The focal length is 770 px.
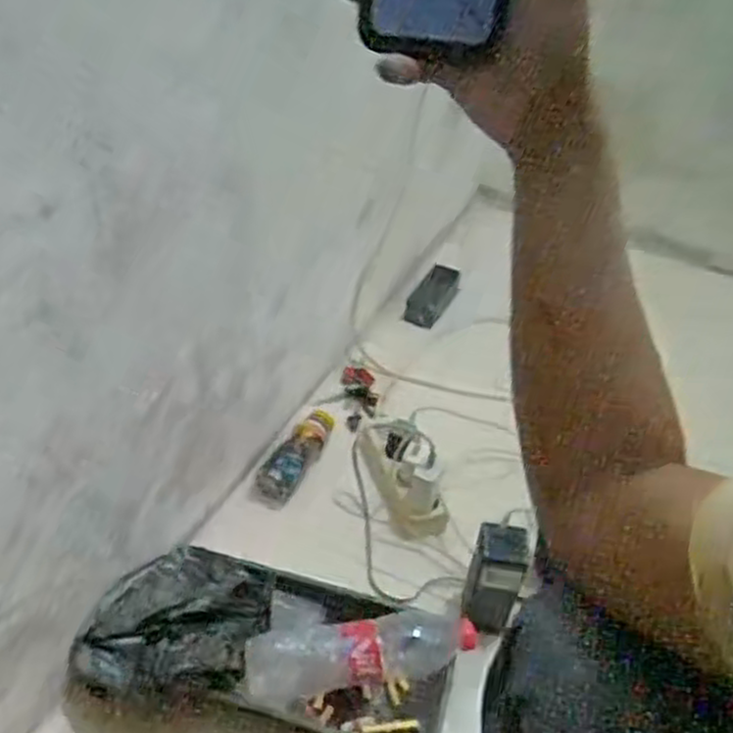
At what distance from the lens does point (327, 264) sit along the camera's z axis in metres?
1.32

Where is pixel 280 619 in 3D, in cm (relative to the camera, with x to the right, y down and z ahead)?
(-8.8, 26.1, 79.1)

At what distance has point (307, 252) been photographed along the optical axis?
128.7 centimetres

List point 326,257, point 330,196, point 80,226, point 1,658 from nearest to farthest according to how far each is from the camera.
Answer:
1. point 80,226
2. point 1,658
3. point 330,196
4. point 326,257

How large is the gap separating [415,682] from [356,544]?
23.7 centimetres

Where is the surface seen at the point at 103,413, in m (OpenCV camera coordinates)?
(-0.239, 0.042, 0.696)

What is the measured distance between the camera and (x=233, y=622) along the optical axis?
0.78 m

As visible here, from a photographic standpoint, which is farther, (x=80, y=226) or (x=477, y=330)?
(x=477, y=330)

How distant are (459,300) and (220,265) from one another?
16.89 inches

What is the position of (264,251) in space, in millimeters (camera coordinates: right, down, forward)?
(-167, -188, 1254)

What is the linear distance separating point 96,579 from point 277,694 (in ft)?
0.69

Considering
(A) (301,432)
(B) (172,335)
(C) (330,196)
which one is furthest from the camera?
(C) (330,196)

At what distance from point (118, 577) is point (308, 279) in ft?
2.25

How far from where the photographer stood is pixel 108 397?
0.70 meters

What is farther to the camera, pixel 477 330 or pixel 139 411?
pixel 477 330

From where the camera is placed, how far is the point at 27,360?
1.891ft

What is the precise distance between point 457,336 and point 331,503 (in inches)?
17.61

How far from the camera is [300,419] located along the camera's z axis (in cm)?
104.7

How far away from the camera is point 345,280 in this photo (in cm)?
137.8

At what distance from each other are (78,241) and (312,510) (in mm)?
523

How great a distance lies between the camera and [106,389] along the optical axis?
0.69 meters

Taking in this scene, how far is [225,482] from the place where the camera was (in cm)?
92.7
